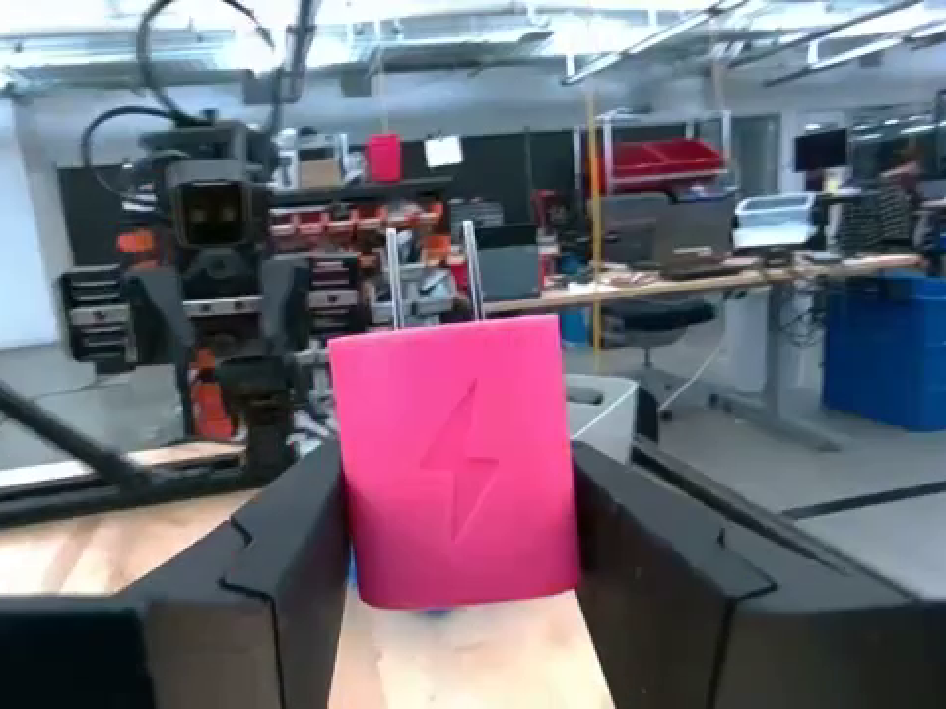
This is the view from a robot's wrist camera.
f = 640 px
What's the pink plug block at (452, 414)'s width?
3.1 centimeters.
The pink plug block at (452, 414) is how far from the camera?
8.2 centimeters.
